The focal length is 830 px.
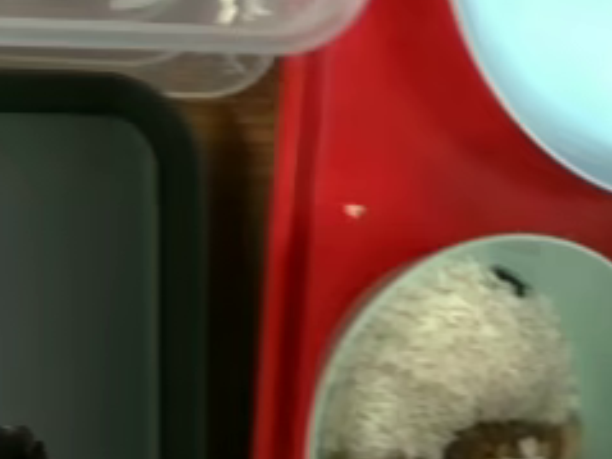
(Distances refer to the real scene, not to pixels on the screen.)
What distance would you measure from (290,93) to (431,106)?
4.8cm

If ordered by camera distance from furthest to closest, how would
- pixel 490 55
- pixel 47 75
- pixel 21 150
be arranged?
pixel 490 55 → pixel 21 150 → pixel 47 75

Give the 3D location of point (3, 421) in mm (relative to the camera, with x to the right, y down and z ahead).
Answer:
(-86, 55, 253)

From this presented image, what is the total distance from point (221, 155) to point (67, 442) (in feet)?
0.315

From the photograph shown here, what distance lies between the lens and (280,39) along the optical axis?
159mm

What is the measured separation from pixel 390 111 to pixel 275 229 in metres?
0.054

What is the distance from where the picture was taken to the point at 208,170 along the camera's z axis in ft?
0.849

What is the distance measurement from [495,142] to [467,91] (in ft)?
0.066

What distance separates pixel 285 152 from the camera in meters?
0.253

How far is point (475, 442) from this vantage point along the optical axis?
0.860ft

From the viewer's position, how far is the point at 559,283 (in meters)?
0.270

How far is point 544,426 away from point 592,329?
0.037 metres

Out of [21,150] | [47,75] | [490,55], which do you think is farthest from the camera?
[490,55]

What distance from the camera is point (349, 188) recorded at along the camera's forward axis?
26.7 centimetres

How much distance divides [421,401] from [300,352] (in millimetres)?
41

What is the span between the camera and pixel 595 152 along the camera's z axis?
280 millimetres

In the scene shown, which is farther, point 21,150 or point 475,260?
point 475,260

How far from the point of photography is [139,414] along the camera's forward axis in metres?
0.262

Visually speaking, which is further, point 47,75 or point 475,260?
point 475,260

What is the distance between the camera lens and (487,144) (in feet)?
0.905

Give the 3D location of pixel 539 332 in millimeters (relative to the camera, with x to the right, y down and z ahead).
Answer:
(80, 35, 280)

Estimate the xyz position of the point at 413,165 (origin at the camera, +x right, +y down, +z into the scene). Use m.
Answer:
(0.036, -0.021, 0.271)

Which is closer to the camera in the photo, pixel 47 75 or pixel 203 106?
pixel 47 75
